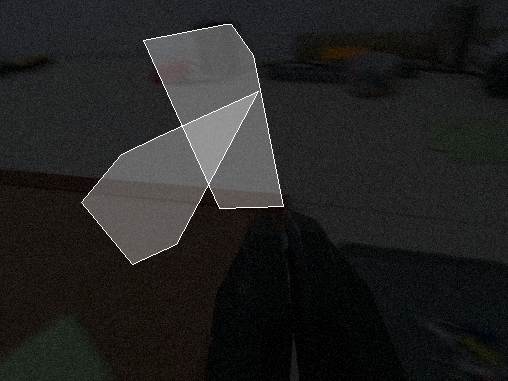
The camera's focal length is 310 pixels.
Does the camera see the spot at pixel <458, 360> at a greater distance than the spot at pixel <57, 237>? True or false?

false

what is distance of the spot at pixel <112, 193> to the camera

The depth of the spot at pixel <112, 193> is 9.4 inches.

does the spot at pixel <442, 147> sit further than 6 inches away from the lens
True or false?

true

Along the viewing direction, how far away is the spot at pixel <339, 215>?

The spot at pixel <339, 215> is at a depth of 8.7 inches.

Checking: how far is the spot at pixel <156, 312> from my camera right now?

The spot at pixel <156, 312> sits 6.2 inches from the camera.

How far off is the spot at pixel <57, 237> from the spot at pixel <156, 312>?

A straight line from the spot at pixel <156, 312> to the spot at pixel <57, 237> would be 4.0 inches long.

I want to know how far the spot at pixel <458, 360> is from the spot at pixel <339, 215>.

The distance of the spot at pixel <458, 360> from the spot at pixel <339, 215> is about 4.2 inches.

